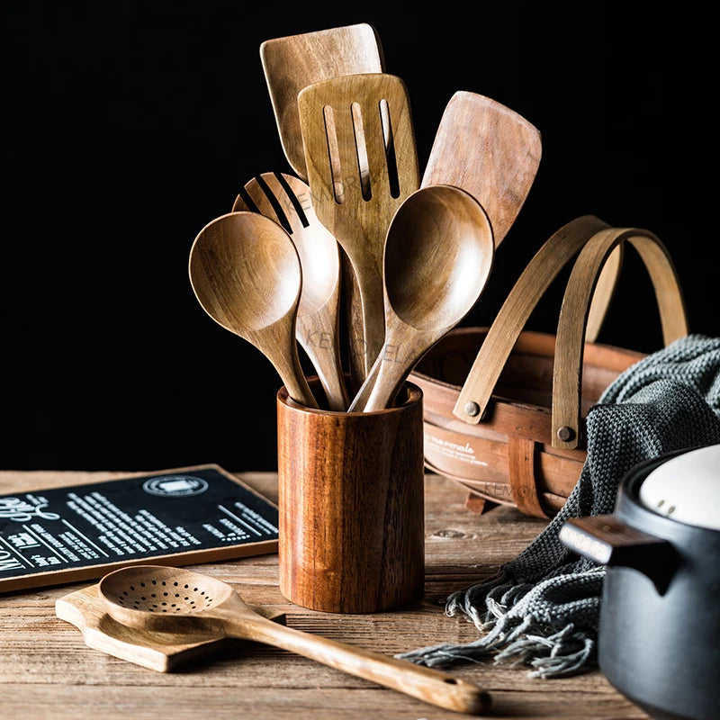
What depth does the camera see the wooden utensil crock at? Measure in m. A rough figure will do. 1.2
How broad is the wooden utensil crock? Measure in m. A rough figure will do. 0.1
